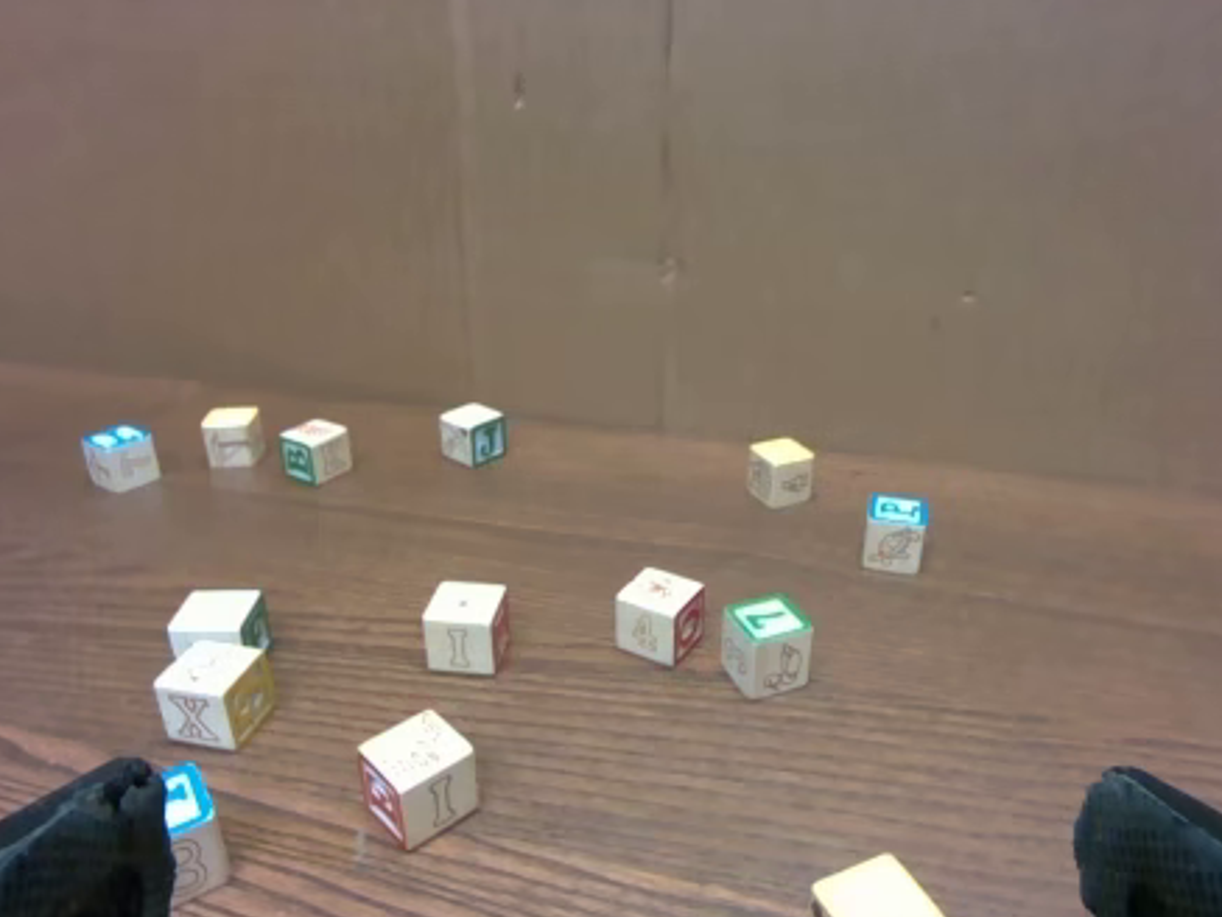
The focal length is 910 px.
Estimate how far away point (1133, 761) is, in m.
0.354
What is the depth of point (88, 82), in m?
0.670
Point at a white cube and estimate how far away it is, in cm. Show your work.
Pixel: (420, 778)
Opposite edges: (369, 808), (468, 745)
Apparent span = √((468 − 369)² + (808 − 745)²) = 117 px
True span ≈ 4.1 cm
Depth = focal length × true span ÷ apparent span = 910 × 4.1 ÷ 117 = 31.9 cm
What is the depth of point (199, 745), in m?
0.360
